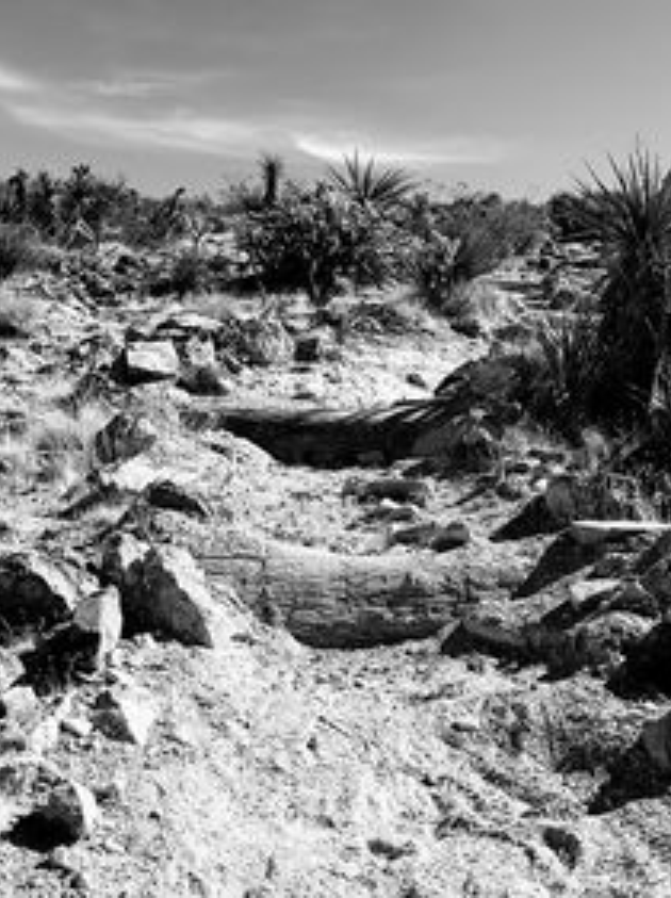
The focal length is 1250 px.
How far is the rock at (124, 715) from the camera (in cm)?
424.8
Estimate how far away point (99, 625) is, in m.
4.72
